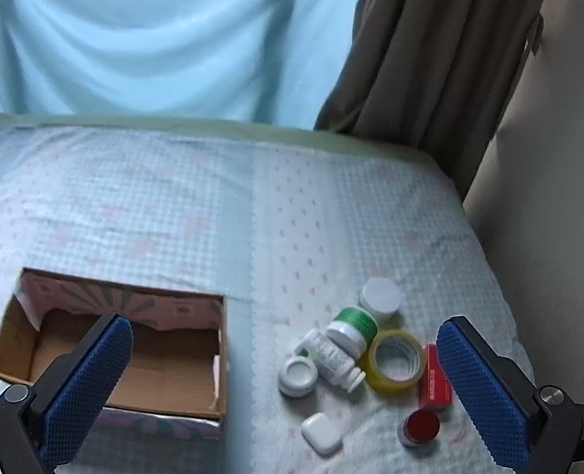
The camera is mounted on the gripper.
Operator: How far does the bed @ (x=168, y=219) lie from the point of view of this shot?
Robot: Roughly 65.6 cm
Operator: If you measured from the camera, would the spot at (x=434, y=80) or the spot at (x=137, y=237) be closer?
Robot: The spot at (x=137, y=237)
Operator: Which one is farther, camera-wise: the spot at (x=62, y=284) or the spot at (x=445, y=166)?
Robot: The spot at (x=445, y=166)
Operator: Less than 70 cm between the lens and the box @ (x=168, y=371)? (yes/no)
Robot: Yes
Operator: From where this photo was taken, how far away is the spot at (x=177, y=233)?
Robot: Roughly 64.0 cm
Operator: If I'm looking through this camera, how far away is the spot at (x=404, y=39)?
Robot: Roughly 71.7 cm
